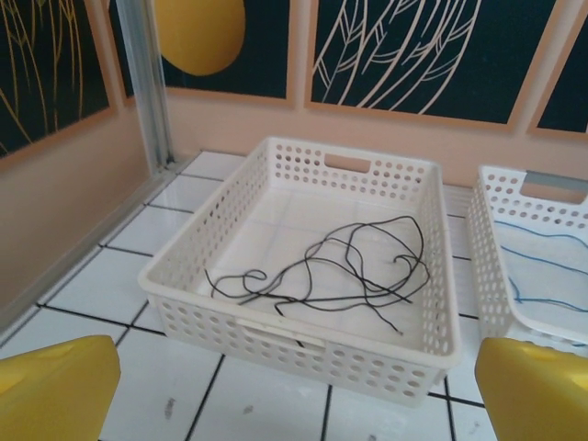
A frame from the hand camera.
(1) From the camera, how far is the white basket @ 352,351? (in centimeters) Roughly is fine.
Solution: The camera is 27 cm from the white basket @ 352,351.
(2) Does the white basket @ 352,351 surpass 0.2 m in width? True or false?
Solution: True
